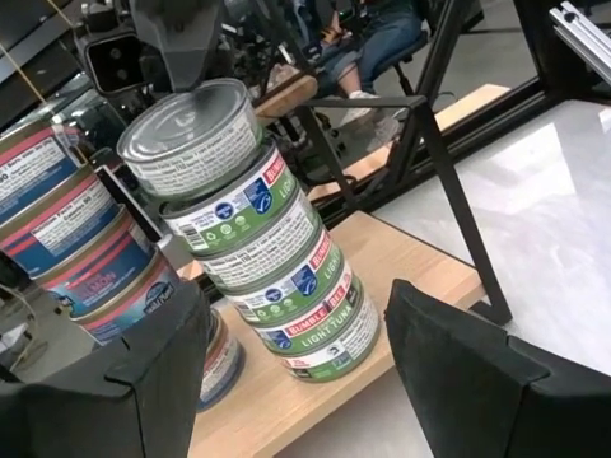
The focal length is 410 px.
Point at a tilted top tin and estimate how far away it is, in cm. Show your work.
Pixel: (195, 131)
Opposite edges: (137, 175), (251, 106)
Size in pixels = sqrt((251 - 137)**2 + (175 - 106)**2) = 133 px
Real size ~ 7.4 cm
Distance = focal length * real size / size in pixels = 410 * 7.4 / 133 = 22.8 cm
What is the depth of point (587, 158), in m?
0.389
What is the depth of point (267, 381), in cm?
32.2
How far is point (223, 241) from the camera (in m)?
0.230
